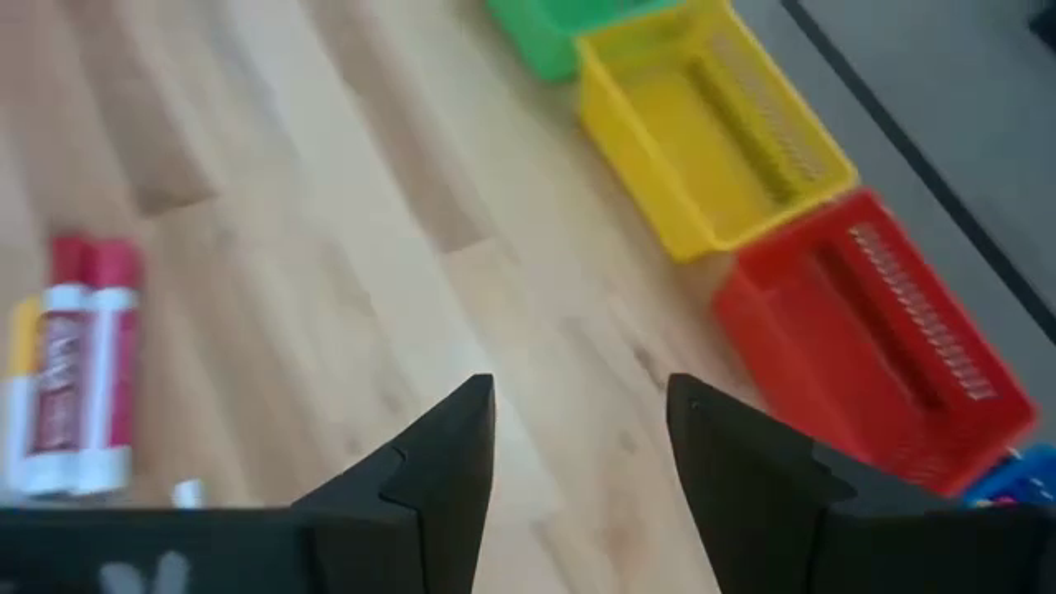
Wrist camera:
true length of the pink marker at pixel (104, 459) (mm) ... 119
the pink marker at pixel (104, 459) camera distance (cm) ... 23
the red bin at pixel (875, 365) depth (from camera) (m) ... 0.34
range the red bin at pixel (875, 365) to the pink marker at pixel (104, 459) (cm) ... 42
